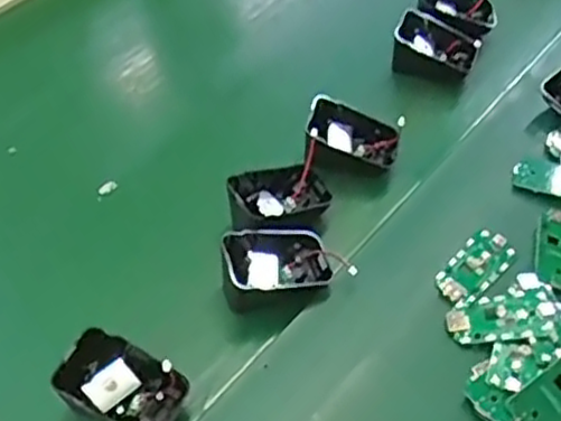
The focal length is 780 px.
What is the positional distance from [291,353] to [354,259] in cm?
7.7

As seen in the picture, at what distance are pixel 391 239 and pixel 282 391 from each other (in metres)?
0.130

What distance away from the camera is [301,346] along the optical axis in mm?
480

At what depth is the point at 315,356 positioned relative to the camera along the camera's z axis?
0.475m

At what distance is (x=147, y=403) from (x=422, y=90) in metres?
0.354

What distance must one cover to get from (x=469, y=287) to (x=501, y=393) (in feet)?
0.260

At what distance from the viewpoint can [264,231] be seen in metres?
0.512

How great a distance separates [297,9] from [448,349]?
1.285 feet

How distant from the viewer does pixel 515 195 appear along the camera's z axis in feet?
1.823

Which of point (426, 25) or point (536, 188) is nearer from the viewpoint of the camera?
point (536, 188)

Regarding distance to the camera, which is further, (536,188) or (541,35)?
(541,35)

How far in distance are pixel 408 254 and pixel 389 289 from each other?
0.030 meters

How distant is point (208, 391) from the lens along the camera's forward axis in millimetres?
481

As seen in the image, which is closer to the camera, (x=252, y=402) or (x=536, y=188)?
(x=252, y=402)

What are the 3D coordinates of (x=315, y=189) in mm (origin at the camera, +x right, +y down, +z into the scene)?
(25, -15, 552)

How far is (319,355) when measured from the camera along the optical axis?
475mm

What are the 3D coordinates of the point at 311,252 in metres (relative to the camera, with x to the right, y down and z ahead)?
(0.021, 0.027, 0.512)

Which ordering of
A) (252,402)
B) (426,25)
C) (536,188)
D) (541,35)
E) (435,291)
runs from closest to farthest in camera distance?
(252,402), (435,291), (536,188), (426,25), (541,35)

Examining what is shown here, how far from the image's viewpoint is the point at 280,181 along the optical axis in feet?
1.806

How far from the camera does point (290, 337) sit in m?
0.484

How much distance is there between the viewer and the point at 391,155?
0.578 metres

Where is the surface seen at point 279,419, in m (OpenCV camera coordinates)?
(-0.001, 0.119, 0.447)

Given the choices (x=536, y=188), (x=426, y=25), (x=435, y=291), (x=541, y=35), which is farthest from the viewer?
(x=541, y=35)
